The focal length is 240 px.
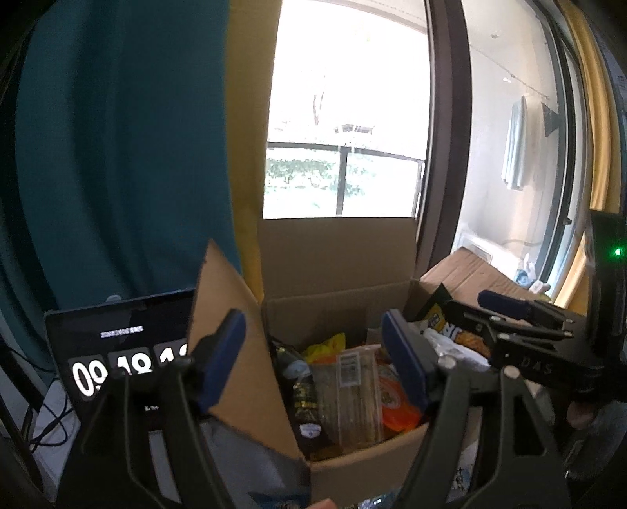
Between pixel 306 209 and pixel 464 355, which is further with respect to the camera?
pixel 306 209

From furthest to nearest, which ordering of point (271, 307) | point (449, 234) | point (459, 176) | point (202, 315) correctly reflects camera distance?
point (449, 234) → point (459, 176) → point (271, 307) → point (202, 315)

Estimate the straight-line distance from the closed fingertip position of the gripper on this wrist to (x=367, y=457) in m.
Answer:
0.13

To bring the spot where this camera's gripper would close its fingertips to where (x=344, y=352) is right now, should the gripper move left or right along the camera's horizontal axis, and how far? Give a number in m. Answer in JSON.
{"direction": "right", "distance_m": 0.038}

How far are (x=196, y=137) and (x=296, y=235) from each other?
18.7 centimetres

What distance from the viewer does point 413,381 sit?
0.246 feet

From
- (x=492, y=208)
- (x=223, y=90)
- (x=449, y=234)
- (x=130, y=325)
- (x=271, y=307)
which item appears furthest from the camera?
(x=492, y=208)

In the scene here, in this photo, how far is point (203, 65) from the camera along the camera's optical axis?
0.15 meters

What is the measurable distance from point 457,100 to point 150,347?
625 millimetres

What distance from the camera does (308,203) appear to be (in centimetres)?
182.2

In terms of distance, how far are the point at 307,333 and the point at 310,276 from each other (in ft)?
0.30

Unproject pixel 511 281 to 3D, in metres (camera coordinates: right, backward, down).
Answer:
(0.317, -0.281, 0.044)

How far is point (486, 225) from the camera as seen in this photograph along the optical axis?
187.2 centimetres

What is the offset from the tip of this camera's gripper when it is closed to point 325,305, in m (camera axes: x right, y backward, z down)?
(0.022, -0.228, 0.045)

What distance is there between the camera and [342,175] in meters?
1.75

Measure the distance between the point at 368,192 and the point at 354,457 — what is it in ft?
6.17

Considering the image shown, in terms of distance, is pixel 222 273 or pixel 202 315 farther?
pixel 222 273

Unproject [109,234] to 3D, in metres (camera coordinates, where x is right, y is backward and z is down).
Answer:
(-0.234, -0.206, -0.022)

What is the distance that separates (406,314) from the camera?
41.2 cm

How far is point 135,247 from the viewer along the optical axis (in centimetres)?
22.6

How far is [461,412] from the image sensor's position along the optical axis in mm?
50

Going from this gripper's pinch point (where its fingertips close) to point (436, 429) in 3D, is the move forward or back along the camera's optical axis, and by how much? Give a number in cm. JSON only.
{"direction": "back", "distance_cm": 8.3}

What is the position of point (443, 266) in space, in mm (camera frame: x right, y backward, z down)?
(234, -381, 24)

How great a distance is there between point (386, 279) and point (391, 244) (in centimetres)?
5.8

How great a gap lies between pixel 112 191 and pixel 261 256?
211mm

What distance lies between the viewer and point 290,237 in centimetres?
32.9

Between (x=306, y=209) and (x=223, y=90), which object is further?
(x=306, y=209)
